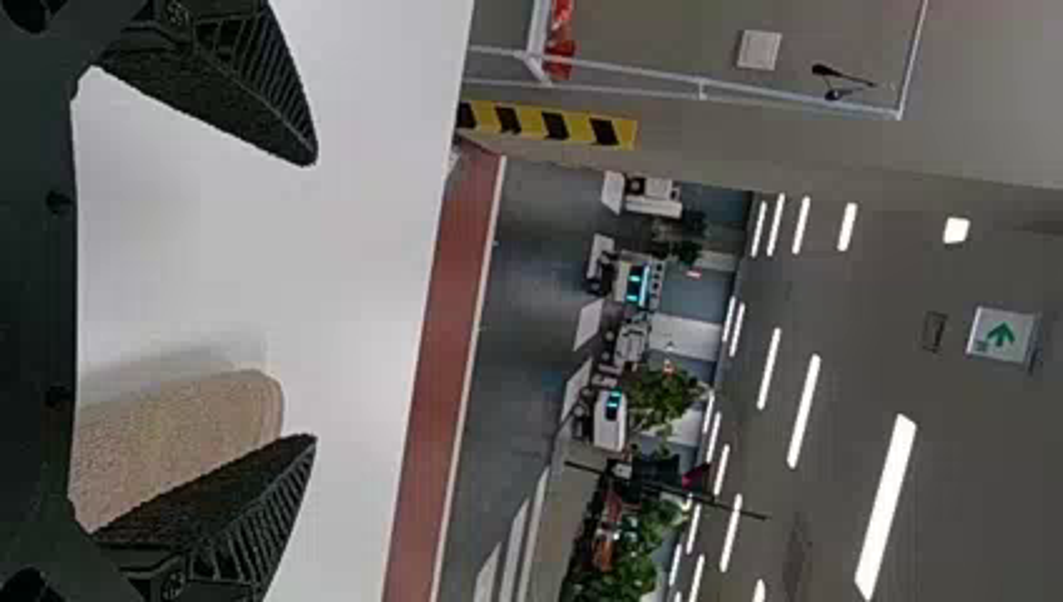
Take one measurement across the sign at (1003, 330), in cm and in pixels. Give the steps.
Actual size ≈ 23.0 cm
Edges: (998, 360), (1007, 311)
Apparent size = sqrt((1007 - 998)^2 + (360 - 311)^2) = 50 px
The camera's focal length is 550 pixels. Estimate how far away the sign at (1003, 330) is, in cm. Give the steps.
Distance from the camera = focal length * actual size / apparent size = 550 * 23.0 / 50 = 253.0 cm
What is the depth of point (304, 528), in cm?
42.3
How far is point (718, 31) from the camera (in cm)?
186.8
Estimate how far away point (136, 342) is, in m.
0.255
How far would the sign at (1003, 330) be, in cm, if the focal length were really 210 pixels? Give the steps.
Distance from the camera = focal length * actual size / apparent size = 210 * 23.0 / 50 = 96.6 cm
